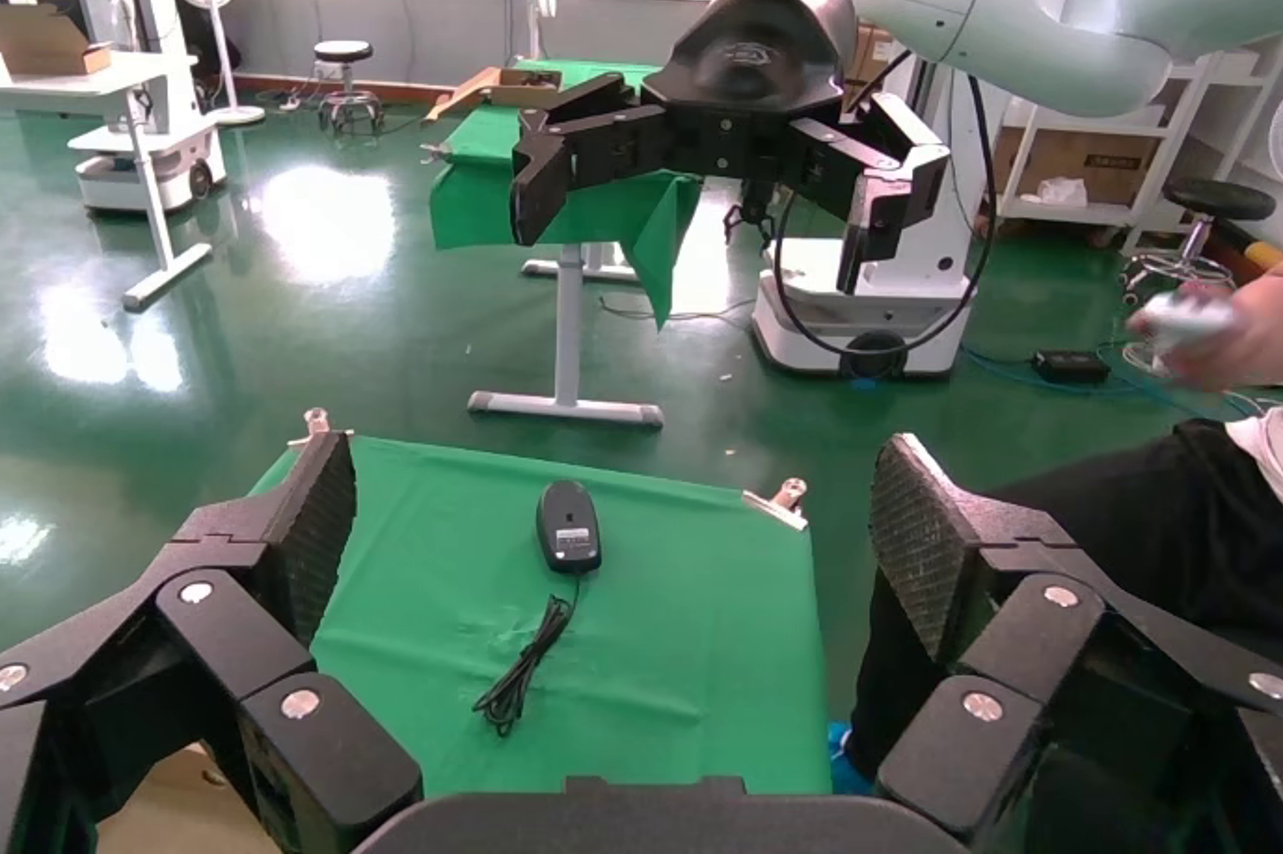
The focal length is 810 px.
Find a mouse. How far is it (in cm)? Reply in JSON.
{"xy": [568, 525], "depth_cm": 94.5}
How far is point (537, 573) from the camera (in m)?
0.93
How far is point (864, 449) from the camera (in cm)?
306.4
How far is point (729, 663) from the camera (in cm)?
82.1
